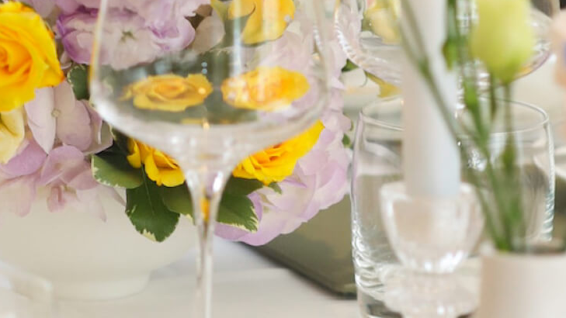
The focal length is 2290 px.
Looking at this photo, what's the depth of the glass rim at (400, 128)? Tell me briefly. Looks like 898 mm.
how far is the glass rim at (400, 128) from the point at (102, 246) in real life
Tell me briefly. Best guess: 133 mm.
The point at (102, 246) farther than the point at (536, 259) by? Tell me briefly. By about 253 mm.
